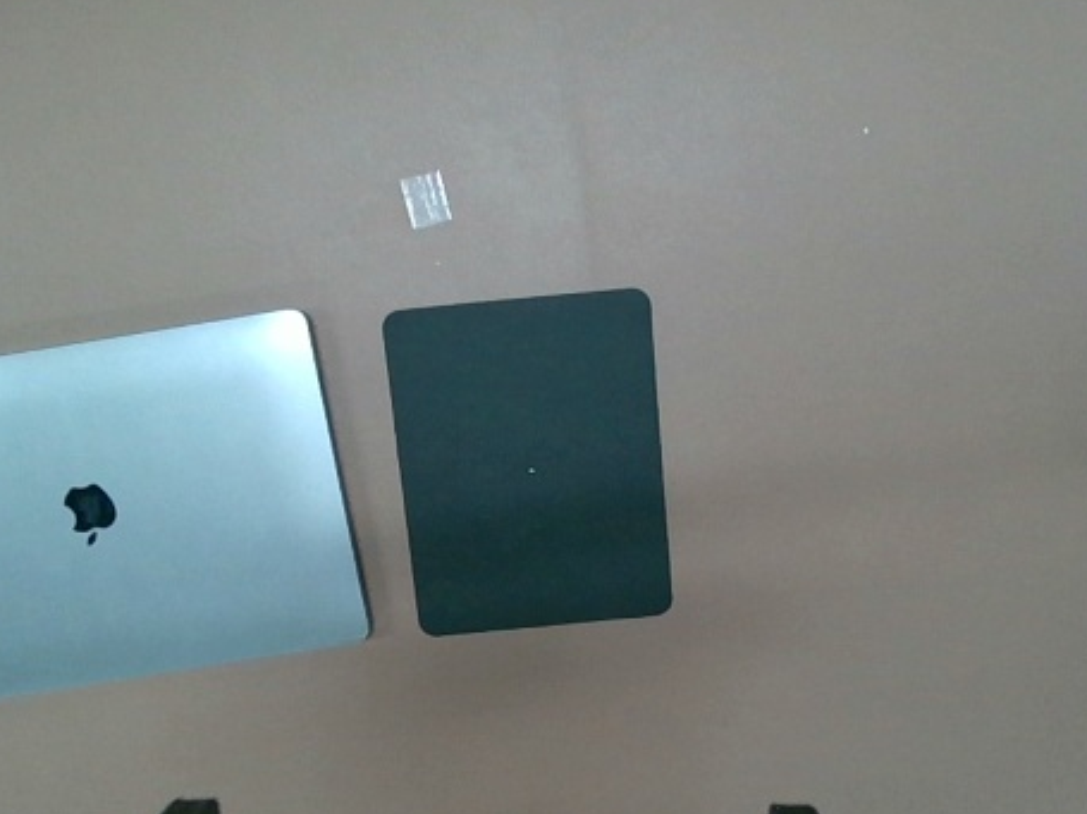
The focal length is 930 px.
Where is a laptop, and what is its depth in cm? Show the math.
Position in the image: (113, 507)
Edge pixels: (64, 348), (118, 677)
Apparent size = √((118 - 64)² + (677 - 348)²) = 333 px
Real size ≈ 20.9 cm
Distance from the camera = focal length · real size / apparent size = 930 · 20.9 / 333 = 58.4 cm
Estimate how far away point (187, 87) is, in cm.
53.4
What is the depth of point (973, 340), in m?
0.57
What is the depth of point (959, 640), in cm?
60.5
